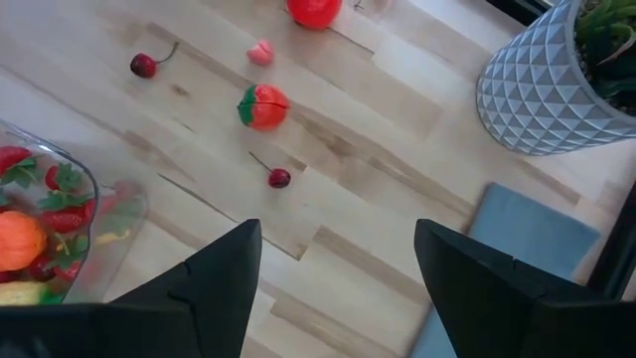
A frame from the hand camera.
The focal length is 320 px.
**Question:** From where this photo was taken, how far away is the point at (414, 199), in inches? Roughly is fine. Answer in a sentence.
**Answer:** Seen from the camera, the point at (414, 199) lies at a depth of 14 in.

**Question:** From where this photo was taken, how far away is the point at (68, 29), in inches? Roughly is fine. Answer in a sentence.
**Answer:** Seen from the camera, the point at (68, 29) lies at a depth of 13 in.

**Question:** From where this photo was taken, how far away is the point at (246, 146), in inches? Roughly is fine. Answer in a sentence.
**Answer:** Seen from the camera, the point at (246, 146) lies at a depth of 13 in.

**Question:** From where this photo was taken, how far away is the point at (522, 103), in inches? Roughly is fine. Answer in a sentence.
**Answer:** Seen from the camera, the point at (522, 103) lies at a depth of 11 in.

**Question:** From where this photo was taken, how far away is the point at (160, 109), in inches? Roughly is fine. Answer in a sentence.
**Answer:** Seen from the camera, the point at (160, 109) lies at a depth of 13 in.

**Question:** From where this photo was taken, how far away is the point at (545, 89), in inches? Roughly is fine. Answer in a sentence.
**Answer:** Seen from the camera, the point at (545, 89) lies at a depth of 10 in.

